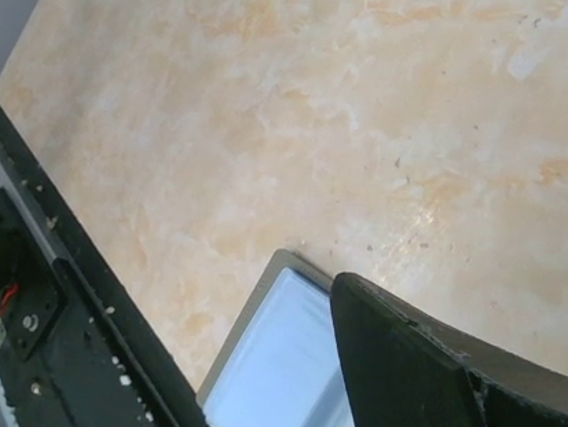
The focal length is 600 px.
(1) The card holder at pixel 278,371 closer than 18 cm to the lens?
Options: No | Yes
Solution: No
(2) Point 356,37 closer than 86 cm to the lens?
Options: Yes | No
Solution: Yes
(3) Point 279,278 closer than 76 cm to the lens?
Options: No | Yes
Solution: Yes
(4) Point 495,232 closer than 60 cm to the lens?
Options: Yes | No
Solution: Yes
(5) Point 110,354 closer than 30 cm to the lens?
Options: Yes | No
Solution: No
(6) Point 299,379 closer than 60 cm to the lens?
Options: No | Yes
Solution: Yes
